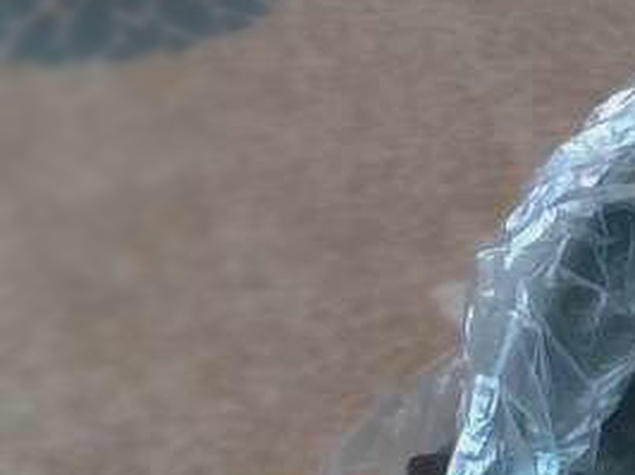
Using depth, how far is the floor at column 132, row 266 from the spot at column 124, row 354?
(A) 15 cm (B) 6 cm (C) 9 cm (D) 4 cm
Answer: B
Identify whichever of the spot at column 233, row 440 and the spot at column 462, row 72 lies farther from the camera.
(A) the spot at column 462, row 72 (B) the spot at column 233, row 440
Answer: A
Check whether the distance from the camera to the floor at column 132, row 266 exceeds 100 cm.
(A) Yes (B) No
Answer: B
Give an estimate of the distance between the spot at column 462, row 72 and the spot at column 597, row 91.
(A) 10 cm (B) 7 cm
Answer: A
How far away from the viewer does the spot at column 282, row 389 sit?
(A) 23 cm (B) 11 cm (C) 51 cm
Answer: C
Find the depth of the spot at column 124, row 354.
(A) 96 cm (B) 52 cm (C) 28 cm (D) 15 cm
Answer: B
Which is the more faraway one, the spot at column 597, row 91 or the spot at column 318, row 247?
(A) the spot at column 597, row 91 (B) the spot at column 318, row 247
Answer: A
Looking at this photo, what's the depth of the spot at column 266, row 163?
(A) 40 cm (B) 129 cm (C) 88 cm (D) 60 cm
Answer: D
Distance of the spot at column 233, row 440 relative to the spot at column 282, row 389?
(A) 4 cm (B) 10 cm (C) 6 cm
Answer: A
